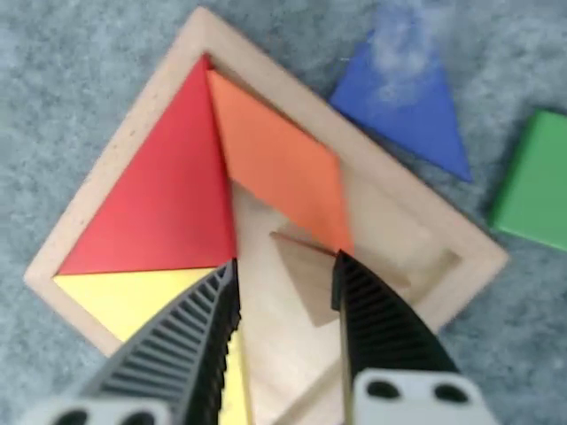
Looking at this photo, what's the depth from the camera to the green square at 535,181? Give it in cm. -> 11.0 cm
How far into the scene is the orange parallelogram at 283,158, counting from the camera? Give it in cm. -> 12.6 cm
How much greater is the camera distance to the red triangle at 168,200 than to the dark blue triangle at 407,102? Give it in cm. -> 2.0 cm
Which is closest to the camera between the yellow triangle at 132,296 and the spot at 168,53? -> The spot at 168,53
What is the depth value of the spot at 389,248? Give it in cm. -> 12.7 cm
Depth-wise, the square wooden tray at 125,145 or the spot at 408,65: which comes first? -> The spot at 408,65
